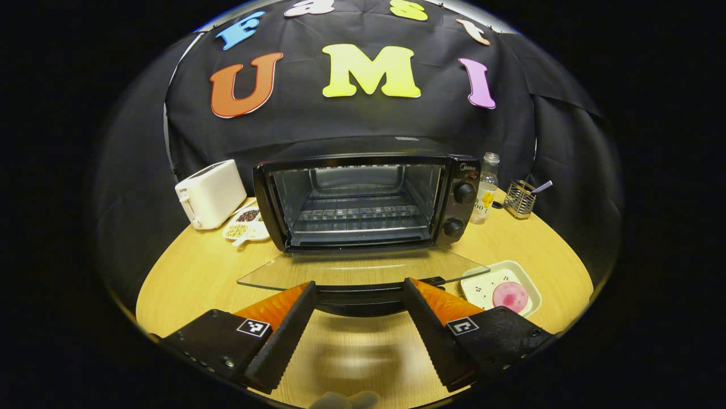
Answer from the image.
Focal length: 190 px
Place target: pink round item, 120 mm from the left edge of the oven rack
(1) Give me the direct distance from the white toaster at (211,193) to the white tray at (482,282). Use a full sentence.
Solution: From the white toaster at (211,193) to the white tray at (482,282) it is 0.604 metres.
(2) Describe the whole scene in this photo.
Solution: A fisheye view shows a light wooden table with an open toaster oven in the middle, and a white appliance, a bottle and a few small dishes around it. Colourful letters hang on a dark cloth behind the table. Two gripper fingers with black-and-white markers reach in from the bottom.
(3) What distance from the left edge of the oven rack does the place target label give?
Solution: The label gives 120 mm.
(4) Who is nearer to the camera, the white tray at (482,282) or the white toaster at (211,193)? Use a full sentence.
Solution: Weighing the white tray at (482,282) against the white toaster at (211,193) for camera distance, the nearer is the white tray.
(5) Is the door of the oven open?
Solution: Yes, the oven door is open.
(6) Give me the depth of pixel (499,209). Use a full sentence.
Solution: From where the picture was taken, pixel (499,209) is about 0.401 metres away.
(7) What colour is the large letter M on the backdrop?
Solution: The letter M is yellow.
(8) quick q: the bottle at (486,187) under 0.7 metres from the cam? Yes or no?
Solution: Yes
